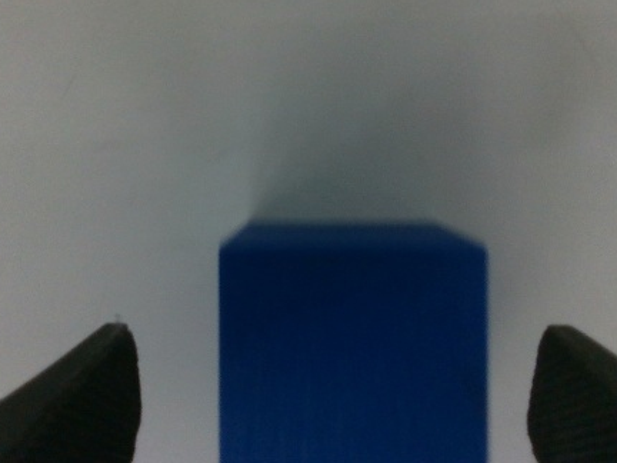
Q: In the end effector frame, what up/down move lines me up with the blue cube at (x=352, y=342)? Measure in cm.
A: up by 1.0
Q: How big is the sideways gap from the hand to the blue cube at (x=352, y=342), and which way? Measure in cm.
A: right by 0.4
